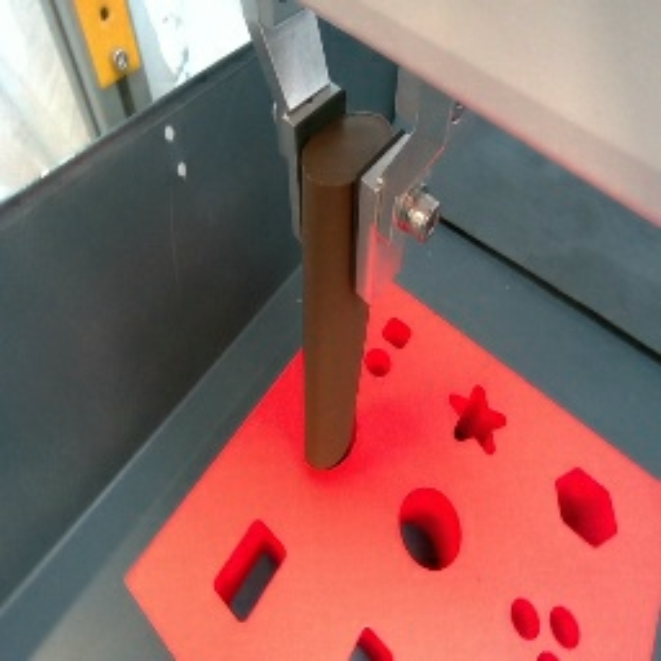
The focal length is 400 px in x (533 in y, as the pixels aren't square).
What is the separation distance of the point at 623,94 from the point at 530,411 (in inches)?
9.22

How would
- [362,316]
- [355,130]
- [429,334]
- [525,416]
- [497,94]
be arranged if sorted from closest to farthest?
1. [497,94]
2. [355,130]
3. [362,316]
4. [525,416]
5. [429,334]

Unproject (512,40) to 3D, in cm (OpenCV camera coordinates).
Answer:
(3.1, -3.6, 6.5)

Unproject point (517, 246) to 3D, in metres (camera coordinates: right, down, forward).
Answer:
(0.188, -0.061, 0.388)

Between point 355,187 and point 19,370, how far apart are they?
0.21 metres

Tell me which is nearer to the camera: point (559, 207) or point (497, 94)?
point (497, 94)

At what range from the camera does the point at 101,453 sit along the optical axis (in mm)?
271

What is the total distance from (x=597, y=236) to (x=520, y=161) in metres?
0.09

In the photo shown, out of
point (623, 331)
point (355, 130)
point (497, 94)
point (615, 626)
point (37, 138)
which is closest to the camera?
point (497, 94)

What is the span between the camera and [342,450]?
0.741 ft

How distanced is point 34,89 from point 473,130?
37.9 centimetres

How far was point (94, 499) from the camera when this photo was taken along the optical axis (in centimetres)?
27.4

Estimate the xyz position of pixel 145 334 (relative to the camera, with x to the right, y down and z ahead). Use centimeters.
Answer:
(-12.3, 0.2, 27.8)

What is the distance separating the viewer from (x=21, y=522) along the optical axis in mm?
241

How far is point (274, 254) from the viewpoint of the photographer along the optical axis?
0.36 m

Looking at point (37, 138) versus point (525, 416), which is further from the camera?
point (37, 138)

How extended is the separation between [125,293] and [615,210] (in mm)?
399

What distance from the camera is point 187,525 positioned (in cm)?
22.2

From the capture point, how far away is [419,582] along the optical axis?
0.21 meters

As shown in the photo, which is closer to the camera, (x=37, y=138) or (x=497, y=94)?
(x=497, y=94)

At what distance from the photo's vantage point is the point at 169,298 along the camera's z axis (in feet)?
0.94

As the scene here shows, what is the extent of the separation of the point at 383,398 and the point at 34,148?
314 millimetres

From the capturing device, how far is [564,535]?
0.743 feet
